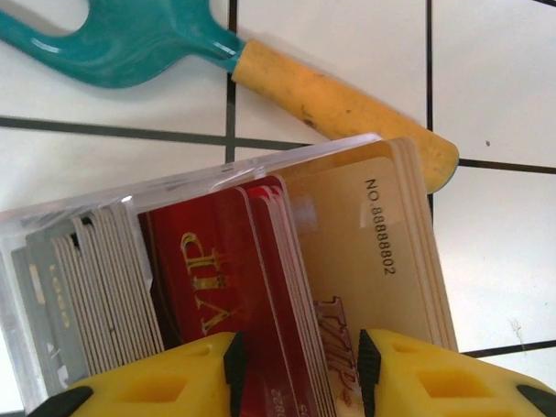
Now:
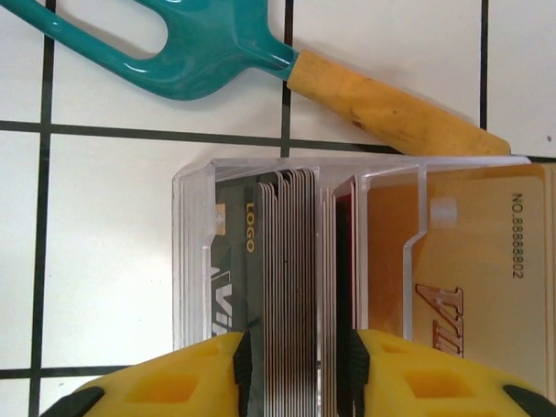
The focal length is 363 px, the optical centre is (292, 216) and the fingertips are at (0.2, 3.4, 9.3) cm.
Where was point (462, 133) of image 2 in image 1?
[413, 135]
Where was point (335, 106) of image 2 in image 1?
[286, 103]
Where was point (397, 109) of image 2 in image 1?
[351, 108]
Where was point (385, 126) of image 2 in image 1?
[338, 125]
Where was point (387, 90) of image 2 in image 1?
[341, 88]
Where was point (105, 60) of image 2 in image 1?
[8, 34]
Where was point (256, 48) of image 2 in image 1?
[197, 33]
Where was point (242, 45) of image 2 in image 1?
[180, 29]
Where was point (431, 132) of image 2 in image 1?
[385, 133]
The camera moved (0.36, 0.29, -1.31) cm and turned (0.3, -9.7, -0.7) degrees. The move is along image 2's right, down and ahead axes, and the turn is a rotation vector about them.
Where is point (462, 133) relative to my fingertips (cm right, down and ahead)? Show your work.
Match in image 1: (413, 135)
Lens distortion: small
Corrected for the turn = (413, 135) rotated by (-0.3, 9.7, 0.7) degrees = (487, 133)
Disparity in x = 487 − 462 = 25 px
Pixels from centre = 487 − 292 = 195 px
Depth = (focal length × move right − pixels from centre × move ahead) ÷ disparity = (363 × 0.36 − 195 × (-1.31)) ÷ 25 = (130.68 − (-255.45)) ÷ 25 = 386.13 ÷ 25 = 15.4 cm
Right of the camera = (x − centre x) × depth ÷ focal length = (462 − 292) × 15.4 ÷ 363 = 7.2 cm
Down from the camera = (y − centre y) × depth ÷ focal length = (133 − 216) × 15.4 ÷ 363 = -3.5 cm
Offset = (right, down, depth) − fingertips = (7.2, -3.5, 15.4) − (0.2, 3.4, 9.3) = (7.0, -6.9, 6.1) cm
Between the fingers? no
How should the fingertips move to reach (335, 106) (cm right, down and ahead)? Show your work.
Match in image 1: (286, 103)
Lens distortion: small
Corrected for the turn = (286, 103) rotated by (-0.3, 9.7, 0.7) degrees = (349, 104)
Disparity in x = 349 − 335 = 14 px
Pixels from centre = 349 − 292 = 57 px
Depth = (focal length × move right − pixels from centre × move ahead) ÷ disparity = (363 × 0.36 − 57 × (-1.31)) ÷ 14 = (130.68 − (-74.67)) ÷ 14 = 205.35 ÷ 14 = 14.7 cm
Right of the camera = (x − centre x) × depth ÷ focal length = (335 − 292) × 14.7 ÷ 363 = 1.7 cm
Down from the camera = (y − centre y) × depth ÷ focal length = (106 − 216) × 14.7 ÷ 363 = -4.5 cm
Offset = (right, down, depth) − fingertips = (1.7, -4.5, 14.7) − (0.2, 3.4, 9.3) = (1.5, -7.9, 5.4) cm
Between the fingers? no
